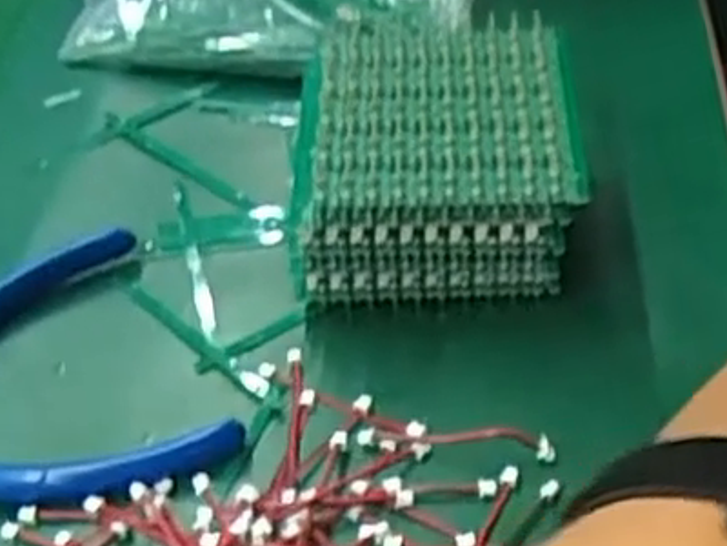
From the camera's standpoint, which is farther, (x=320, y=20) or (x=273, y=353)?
(x=320, y=20)

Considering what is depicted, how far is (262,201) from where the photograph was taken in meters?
0.429

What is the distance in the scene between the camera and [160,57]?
501mm

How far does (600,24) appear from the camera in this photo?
0.529m

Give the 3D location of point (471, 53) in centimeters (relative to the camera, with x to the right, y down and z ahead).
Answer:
(3.6, -7.3, 39.5)

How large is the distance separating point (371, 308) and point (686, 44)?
0.808 feet

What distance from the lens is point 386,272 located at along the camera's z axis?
1.202 feet

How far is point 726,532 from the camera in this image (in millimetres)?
211

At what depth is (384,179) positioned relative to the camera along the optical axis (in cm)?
34.9

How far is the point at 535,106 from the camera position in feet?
1.217

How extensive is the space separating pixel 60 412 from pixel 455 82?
0.162 metres

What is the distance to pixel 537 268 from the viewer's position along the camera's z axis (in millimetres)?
364

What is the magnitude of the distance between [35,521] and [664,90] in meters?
0.335

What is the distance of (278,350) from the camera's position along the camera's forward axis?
0.371m

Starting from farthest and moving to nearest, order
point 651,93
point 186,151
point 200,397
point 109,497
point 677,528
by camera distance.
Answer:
point 651,93 > point 186,151 > point 200,397 > point 109,497 > point 677,528

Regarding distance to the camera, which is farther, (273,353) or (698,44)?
(698,44)

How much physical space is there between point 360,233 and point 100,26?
0.219 meters

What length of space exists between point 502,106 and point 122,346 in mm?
143

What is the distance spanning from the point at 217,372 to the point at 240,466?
3.7 cm

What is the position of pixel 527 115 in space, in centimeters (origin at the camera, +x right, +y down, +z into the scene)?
(5.1, -4.9, 36.9)

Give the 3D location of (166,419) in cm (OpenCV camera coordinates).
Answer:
(-6.1, 4.5, 36.4)

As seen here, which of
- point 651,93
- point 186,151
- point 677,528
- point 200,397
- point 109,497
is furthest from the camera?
point 651,93

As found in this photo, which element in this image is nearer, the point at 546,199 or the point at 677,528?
the point at 677,528
